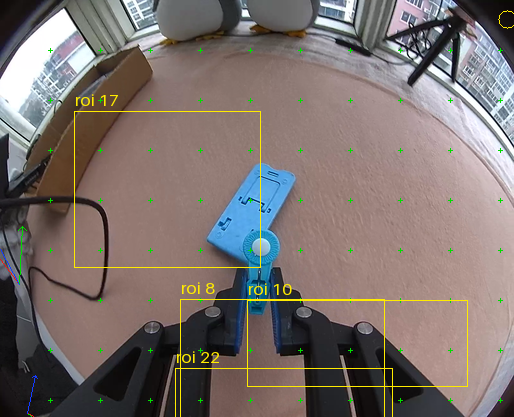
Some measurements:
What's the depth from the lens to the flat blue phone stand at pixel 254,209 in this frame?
Roughly 14.4 centimetres

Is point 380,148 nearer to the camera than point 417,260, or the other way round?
Point 417,260

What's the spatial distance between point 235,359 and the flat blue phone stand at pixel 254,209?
Roughly 12.1 centimetres

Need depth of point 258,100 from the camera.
Roughly 18.5 centimetres

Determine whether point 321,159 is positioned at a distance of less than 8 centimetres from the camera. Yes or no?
No

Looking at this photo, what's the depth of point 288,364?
Roughly 12.6 centimetres

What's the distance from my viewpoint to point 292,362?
Roughly 12.6 centimetres

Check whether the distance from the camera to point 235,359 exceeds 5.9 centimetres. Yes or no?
Yes

